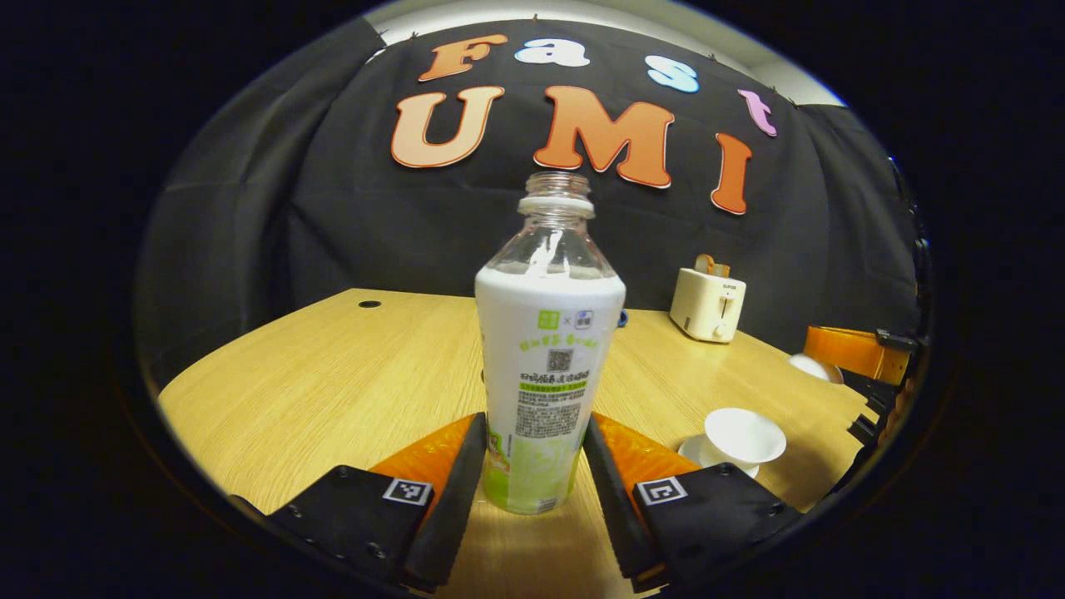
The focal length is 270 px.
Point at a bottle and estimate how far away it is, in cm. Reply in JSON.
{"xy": [549, 288], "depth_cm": 8.2}
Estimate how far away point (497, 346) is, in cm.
9.4
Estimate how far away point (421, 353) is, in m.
0.355
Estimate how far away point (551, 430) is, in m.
0.099
